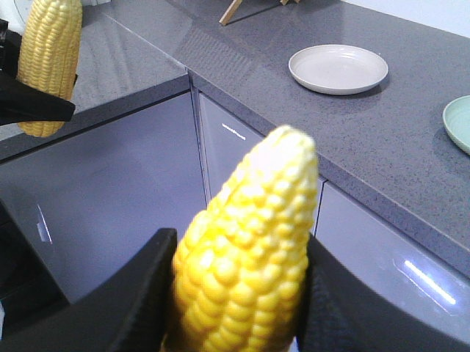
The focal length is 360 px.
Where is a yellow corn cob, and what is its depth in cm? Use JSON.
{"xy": [240, 262], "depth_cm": 8.2}
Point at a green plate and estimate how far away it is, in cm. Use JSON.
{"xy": [456, 115], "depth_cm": 65.3}
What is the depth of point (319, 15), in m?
1.080
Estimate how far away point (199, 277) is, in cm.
8.4
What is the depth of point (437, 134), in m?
0.628
